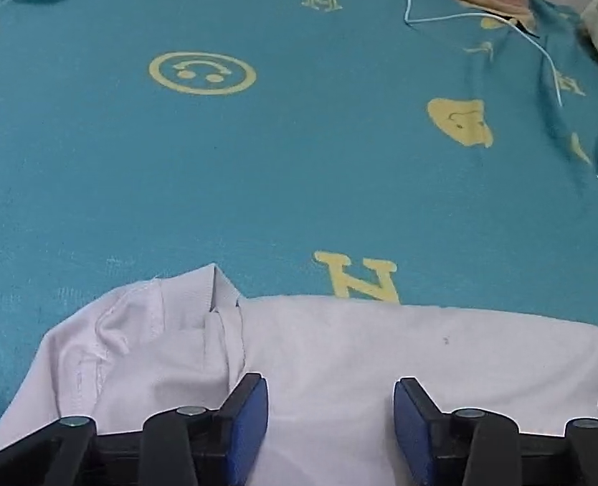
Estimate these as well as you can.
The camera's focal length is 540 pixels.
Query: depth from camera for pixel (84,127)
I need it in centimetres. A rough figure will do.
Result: roughly 29cm
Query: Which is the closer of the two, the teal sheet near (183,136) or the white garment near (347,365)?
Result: the white garment
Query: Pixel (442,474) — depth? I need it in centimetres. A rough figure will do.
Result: roughly 10cm
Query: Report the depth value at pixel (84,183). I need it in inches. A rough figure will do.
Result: roughly 10in
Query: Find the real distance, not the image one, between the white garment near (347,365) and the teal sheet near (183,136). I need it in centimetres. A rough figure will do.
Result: roughly 19cm
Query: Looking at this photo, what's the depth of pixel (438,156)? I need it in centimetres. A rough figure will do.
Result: roughly 36cm
